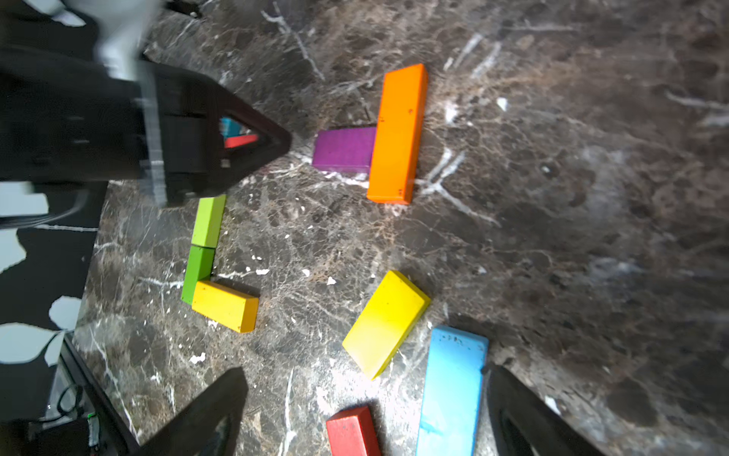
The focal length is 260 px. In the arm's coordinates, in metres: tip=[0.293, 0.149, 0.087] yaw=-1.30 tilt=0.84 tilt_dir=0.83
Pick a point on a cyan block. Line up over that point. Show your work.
Cyan block: at (454, 379)
Going straight down, the gripper lands at: (426, 346)
Error right in the picture: about 0.019 m
Error up in the picture: about -0.013 m
Picture right, in the arm's axes = (cos(yaw), sin(yaw)) = (cos(-1.30), sin(-1.30)) = (0.267, -0.964)
Picture up, in the arm's axes = (-sin(yaw), cos(yaw)) = (0.964, 0.267)
Move = error right * picture right + error up * picture up = 0.019 * (0.267, -0.964) + (-0.013) * (0.964, 0.267) = (-0.007, -0.022) m
Target = tip + move = (0.293, 0.149) + (-0.007, -0.022) = (0.286, 0.127) m
Length of the move = sqrt((-0.007)^2 + (-0.022)^2) = 0.023 m
Lined up to begin with (within 0.02 m)? 0.023 >= 0.02, so no
